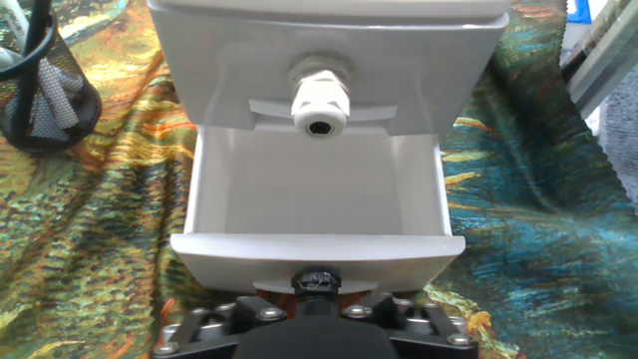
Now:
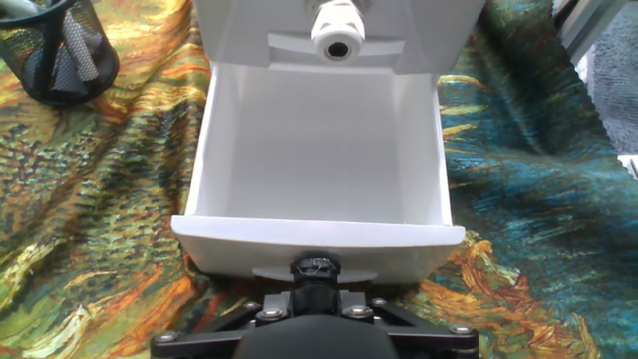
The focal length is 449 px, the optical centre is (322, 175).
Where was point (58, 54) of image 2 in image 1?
[34, 102]
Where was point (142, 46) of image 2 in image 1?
[126, 88]
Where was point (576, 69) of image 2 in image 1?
[586, 119]
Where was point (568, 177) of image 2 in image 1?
[576, 244]
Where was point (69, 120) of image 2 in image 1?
[46, 169]
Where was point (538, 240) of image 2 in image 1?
[541, 314]
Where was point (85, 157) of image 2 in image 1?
[60, 210]
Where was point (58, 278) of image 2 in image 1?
[23, 347]
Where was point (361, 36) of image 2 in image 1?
[345, 114]
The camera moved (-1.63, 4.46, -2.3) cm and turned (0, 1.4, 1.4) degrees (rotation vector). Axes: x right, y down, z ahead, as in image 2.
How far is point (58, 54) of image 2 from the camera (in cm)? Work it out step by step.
Match in image 1: (34, 102)
Lens distortion: small
Corrected for the turn = (34, 102) rotated by (0, -1.4, -1.4) degrees = (17, 108)
Shift in y = 108 − 54 = 54 px
Pixels from centre = 108 − 175 = -67 px
Depth = (focal length × move down − pixels from centre × move ahead) / shift = (449 × 4.46 − (-67) × (-2.3)) / 54 = (2002.54 − 154.1) / 54 = 1848.44 / 54 = 34.2 cm
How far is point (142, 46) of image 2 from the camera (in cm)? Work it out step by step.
Match in image 1: (126, 88)
Lens distortion: small
Corrected for the turn = (126, 88) rotated by (0, -1.4, -1.4) degrees = (111, 92)
Shift in y = 92 − 46 = 46 px
Pixels from centre = 92 − 175 = -83 px
Depth = (focal length × move down − pixels from centre × move ahead) / shift = (449 × 4.46 − (-83) × (-2.3)) / 46 = (2002.54 − 190.9) / 46 = 1811.64 / 46 = 39.4 cm
